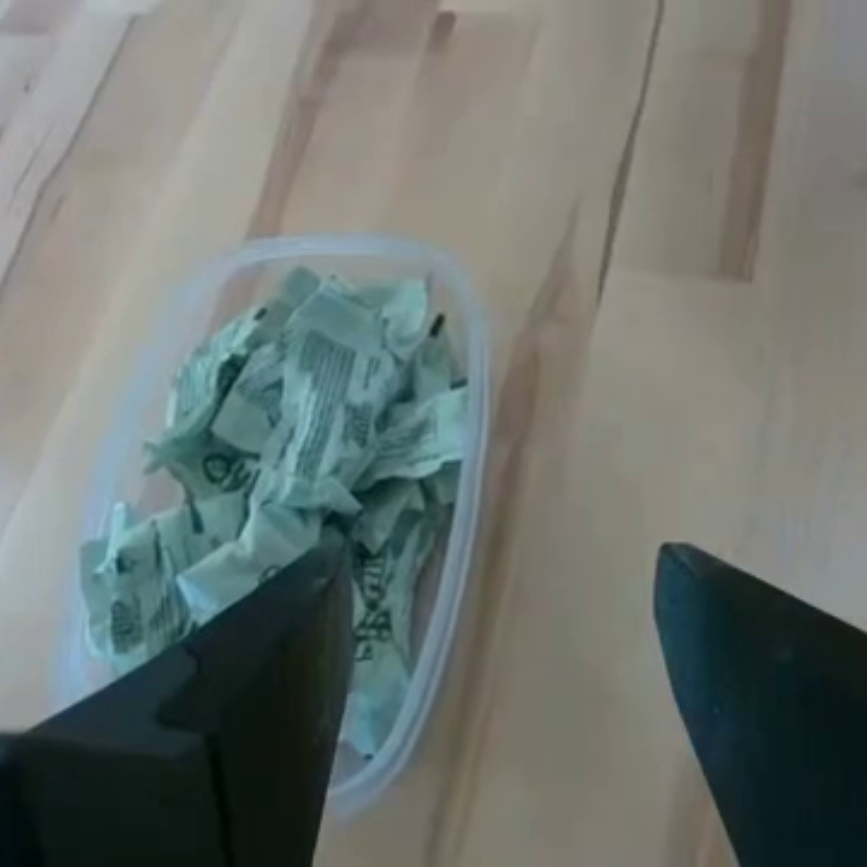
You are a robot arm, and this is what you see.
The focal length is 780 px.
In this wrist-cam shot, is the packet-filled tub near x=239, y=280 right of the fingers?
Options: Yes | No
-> No
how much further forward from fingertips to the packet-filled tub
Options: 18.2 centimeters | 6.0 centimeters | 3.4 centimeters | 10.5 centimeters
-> 18.2 centimeters
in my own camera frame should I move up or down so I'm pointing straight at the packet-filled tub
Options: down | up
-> up
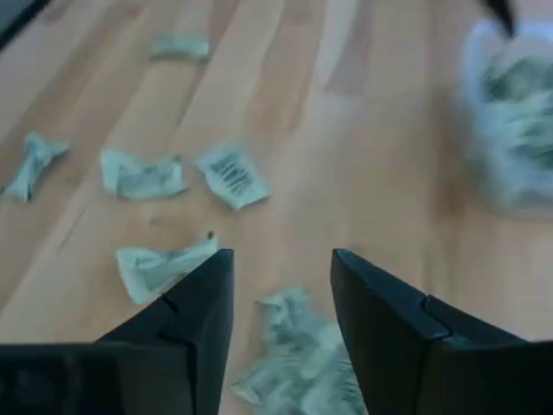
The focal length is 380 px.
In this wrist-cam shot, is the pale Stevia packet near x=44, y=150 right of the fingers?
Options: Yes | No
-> No
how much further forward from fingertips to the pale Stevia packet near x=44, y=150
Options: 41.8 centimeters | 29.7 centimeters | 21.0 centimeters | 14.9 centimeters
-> 14.9 centimeters
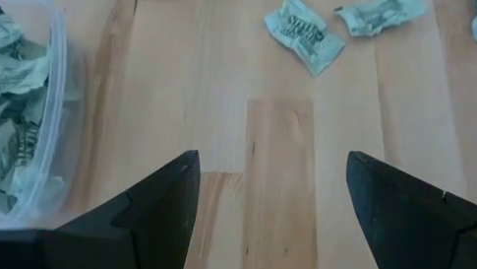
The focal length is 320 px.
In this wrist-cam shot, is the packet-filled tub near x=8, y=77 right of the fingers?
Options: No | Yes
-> No
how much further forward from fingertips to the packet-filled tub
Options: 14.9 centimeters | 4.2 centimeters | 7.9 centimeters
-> 7.9 centimeters
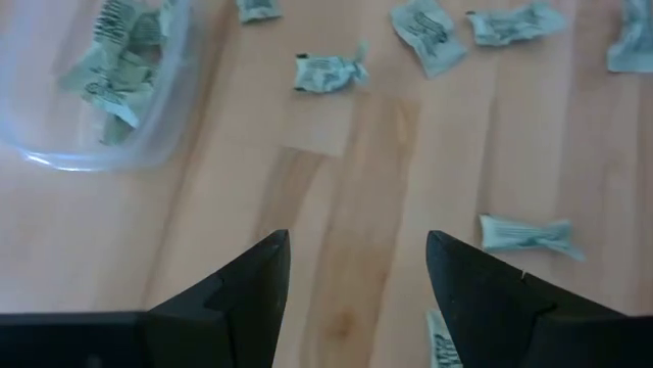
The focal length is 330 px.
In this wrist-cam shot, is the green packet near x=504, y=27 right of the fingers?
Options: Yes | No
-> Yes
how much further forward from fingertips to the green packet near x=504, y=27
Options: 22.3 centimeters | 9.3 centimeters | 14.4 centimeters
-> 14.4 centimeters
